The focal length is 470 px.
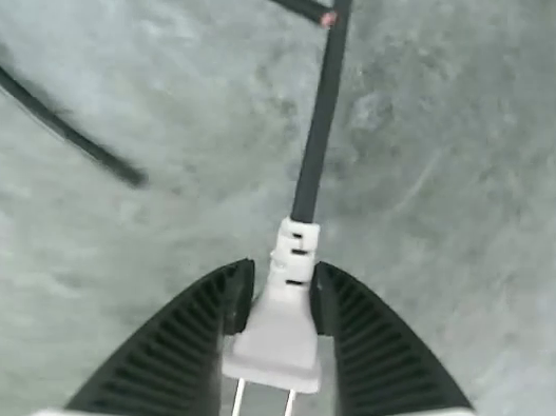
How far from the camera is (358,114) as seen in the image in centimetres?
15.2

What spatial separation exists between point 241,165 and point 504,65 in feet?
0.296

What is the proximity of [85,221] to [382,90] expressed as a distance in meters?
0.111

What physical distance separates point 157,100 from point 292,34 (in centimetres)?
4.7

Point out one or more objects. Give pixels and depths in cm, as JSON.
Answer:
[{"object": "white plastic two-prong plug", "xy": [274, 340], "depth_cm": 12.2}]

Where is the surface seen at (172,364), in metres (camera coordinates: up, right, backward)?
(-0.030, -0.020, -0.094)

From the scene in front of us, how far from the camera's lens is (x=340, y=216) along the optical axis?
6.55 inches

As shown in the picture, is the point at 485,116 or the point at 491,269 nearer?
the point at 485,116

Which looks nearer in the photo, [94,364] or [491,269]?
[491,269]

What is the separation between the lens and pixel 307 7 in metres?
0.139

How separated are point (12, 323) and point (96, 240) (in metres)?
0.051

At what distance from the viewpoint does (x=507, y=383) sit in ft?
0.629

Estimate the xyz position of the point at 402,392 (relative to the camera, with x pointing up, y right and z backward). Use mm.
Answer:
(-34, 23, -86)

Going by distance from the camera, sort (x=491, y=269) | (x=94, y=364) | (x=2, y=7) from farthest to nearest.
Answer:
(x=94, y=364) → (x=491, y=269) → (x=2, y=7)

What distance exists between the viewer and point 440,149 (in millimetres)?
155

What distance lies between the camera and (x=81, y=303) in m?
0.185

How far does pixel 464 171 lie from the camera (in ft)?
0.519

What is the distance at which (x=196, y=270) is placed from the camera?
0.580 ft
